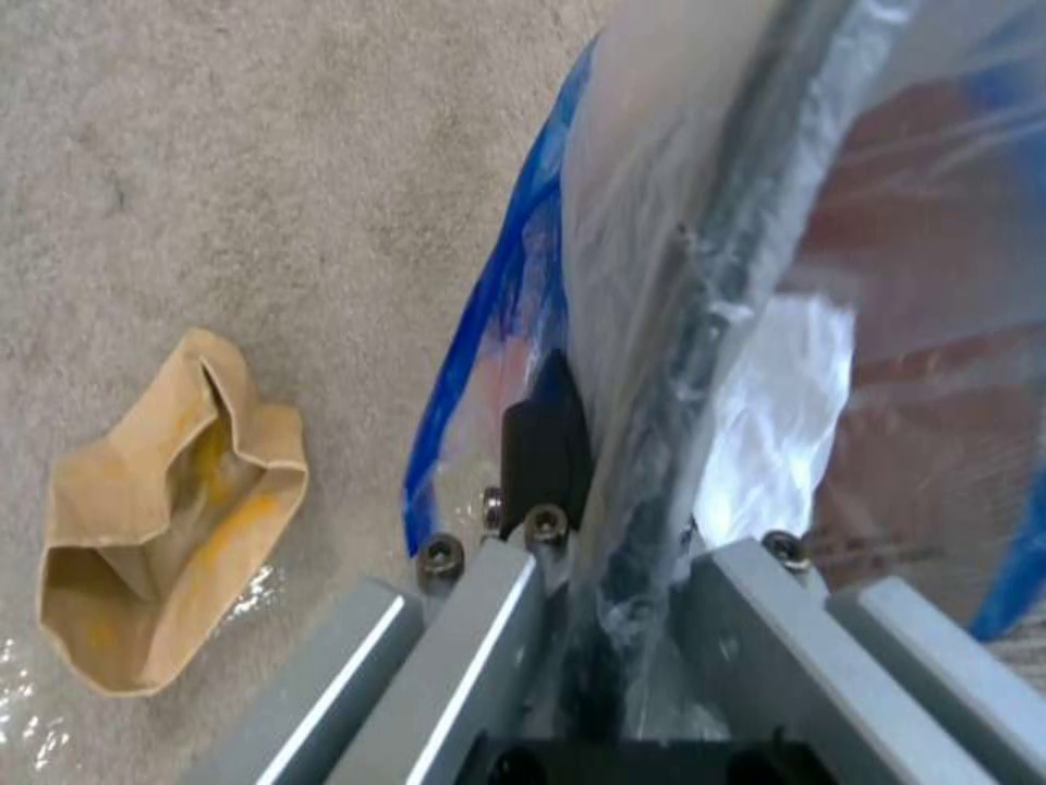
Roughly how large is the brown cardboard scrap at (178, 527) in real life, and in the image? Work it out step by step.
Actual size ≈ 13.0 cm
Edge pixels: (77, 450), (247, 580)
Size in pixels = √((247 − 77)² + (580 − 450)²) = 214 px
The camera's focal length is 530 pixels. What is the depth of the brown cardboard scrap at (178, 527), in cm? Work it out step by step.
Depth = focal length × actual size ÷ size in pixels = 530 × 13.0 ÷ 214 = 32.2 cm
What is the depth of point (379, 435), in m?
0.40
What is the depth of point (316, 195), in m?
0.38
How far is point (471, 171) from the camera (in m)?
0.41
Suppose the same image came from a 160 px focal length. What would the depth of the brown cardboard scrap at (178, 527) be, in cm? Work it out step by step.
Depth = focal length × actual size ÷ size in pixels = 160 × 13.0 ÷ 214 = 9.7 cm
